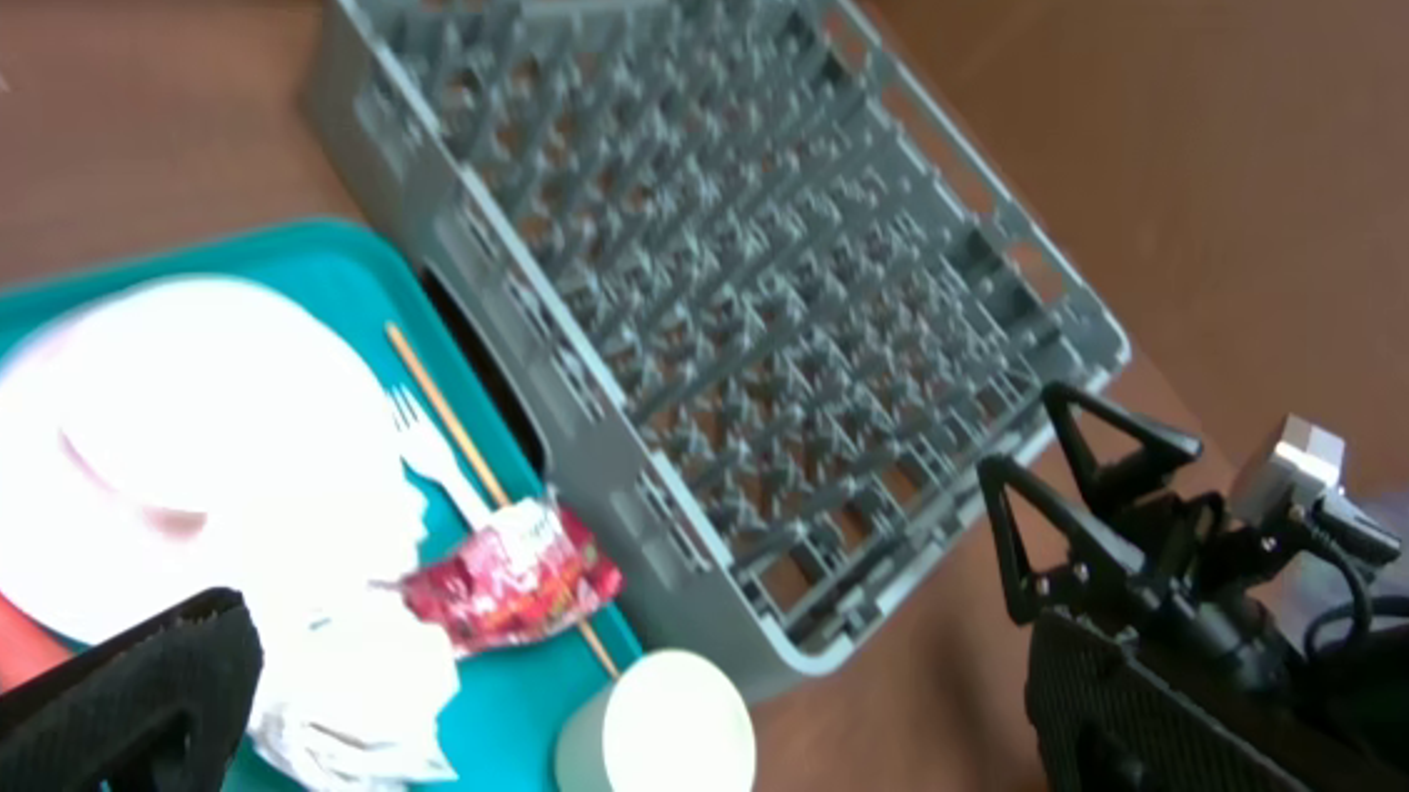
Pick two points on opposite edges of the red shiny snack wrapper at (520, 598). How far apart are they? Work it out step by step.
Real size ≈ 6.5 cm
Opposite edges: (473, 532), (547, 636)
Size in pixels = √((547 − 473)² + (636 − 532)²) = 128 px
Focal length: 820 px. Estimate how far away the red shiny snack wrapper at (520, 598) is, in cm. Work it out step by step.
Distance = focal length × real size / size in pixels = 820 × 6.5 / 128 = 41.6 cm
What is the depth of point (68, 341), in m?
0.386
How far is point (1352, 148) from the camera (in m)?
0.734
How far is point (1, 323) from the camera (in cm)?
38.9
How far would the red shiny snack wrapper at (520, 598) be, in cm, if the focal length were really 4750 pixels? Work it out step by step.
Distance = focal length × real size / size in pixels = 4750 × 6.5 / 128 = 241.2 cm
